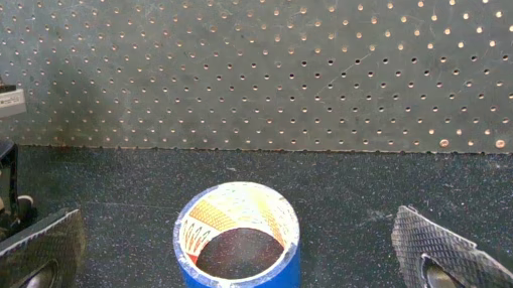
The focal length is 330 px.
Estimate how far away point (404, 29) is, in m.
0.296
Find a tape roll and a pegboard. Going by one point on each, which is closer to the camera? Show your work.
Tape roll: at (238, 205), depth ≈ 27.2 cm
Pegboard: at (364, 39), depth ≈ 30.7 cm
Comparison: 27.2 < 30.7
Closer to the camera: tape roll
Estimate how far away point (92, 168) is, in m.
0.391
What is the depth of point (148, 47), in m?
0.354
